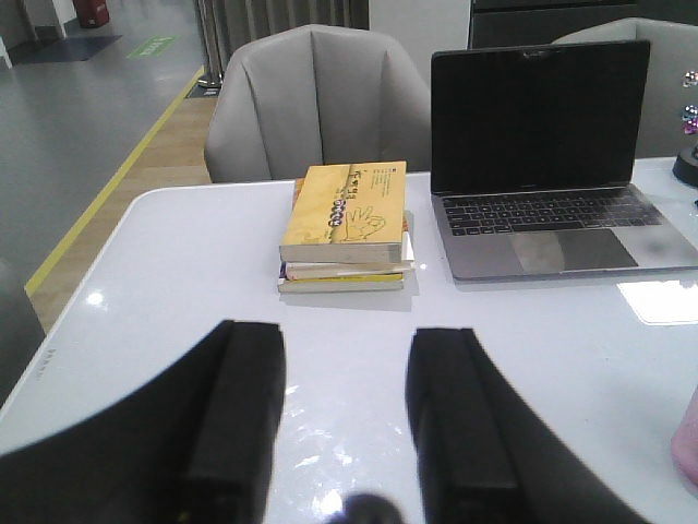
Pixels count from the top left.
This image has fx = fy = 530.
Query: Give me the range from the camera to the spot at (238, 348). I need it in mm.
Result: 103 mm.
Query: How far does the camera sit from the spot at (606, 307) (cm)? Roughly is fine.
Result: 60 cm.
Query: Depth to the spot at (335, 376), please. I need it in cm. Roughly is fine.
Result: 54 cm.
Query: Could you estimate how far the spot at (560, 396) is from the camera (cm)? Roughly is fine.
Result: 50 cm.
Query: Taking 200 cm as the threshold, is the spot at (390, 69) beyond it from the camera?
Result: No.
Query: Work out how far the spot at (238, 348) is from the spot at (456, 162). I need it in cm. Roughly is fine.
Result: 73 cm.
